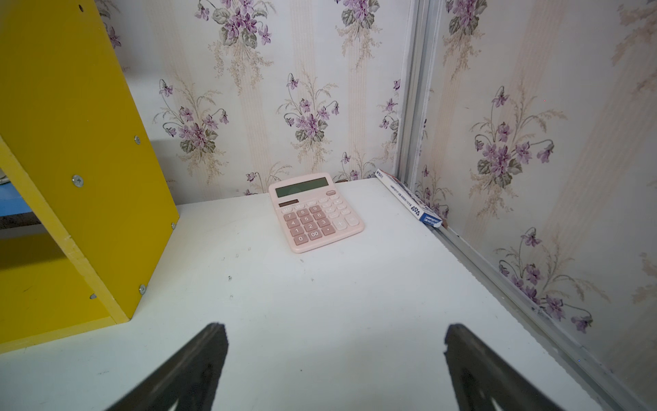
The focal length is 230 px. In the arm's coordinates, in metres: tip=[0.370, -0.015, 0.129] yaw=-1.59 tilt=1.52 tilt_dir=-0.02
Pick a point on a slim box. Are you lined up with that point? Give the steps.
Slim box: at (409, 198)
Where the gripper would land if lowered vertically: below the picture
Gap right in the picture ≈ 0.136 m
Gap up in the picture ≈ 0.313 m
Picture right, in the arm's axes = (cos(yaw), sin(yaw)) = (cos(-1.59), sin(-1.59)) = (-0.019, -1.000)
Picture up, in the arm's axes = (-sin(yaw), cos(yaw)) = (1.000, -0.019)
Move = gap right * picture right + gap up * picture up = 0.136 * (-0.019, -1.000) + 0.313 * (1.000, -0.019) = (0.310, -0.142) m
New position = tip + move = (0.370, -0.015) + (0.310, -0.142) = (0.680, -0.157) m
Length of the move = sqrt(0.310^2 + (-0.142)^2) = 0.341 m
Lined up (within 0.02 m)? 0.341 >= 0.02, so no
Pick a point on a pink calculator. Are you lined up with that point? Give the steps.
Pink calculator: at (314, 213)
Where the gripper would land if lowered vertically: below the picture
Gap right in the picture ≈ -0.031 m
Gap up in the picture ≈ 0.255 m
Picture right, in the arm's axes = (cos(yaw), sin(yaw)) = (cos(-1.59), sin(-1.59)) = (-0.019, -1.000)
Picture up, in the arm's axes = (-sin(yaw), cos(yaw)) = (1.000, -0.019)
Move = gap right * picture right + gap up * picture up = -0.031 * (-0.019, -1.000) + 0.255 * (1.000, -0.019) = (0.256, 0.026) m
New position = tip + move = (0.370, -0.015) + (0.256, 0.026) = (0.626, 0.011) m
Length of the move = sqrt(0.256^2 + 0.026^2) = 0.257 m
Lined up (within 0.02 m)? 0.257 >= 0.02, so no
